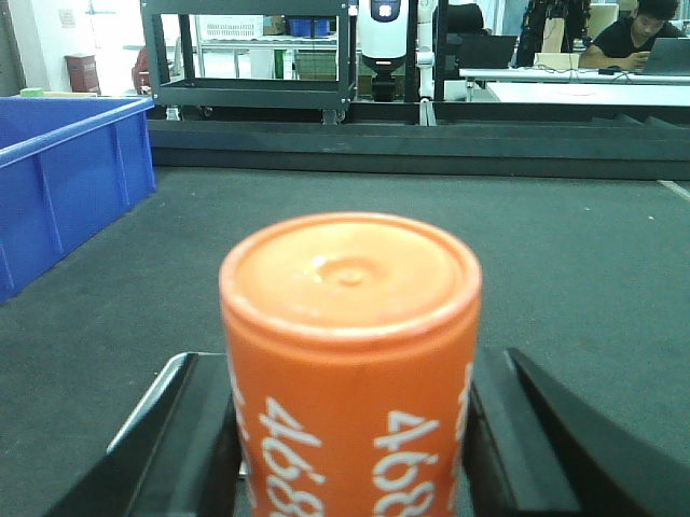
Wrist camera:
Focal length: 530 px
distance camera the spot at (x=148, y=100)
Round it. Don't use digits. -> Eighty-six centimetres.
Find the orange capacitor and give the pixel. (Use missing if it's out of view.) -> (x=349, y=365)
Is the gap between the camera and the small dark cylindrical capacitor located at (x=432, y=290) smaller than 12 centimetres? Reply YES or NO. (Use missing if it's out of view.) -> missing
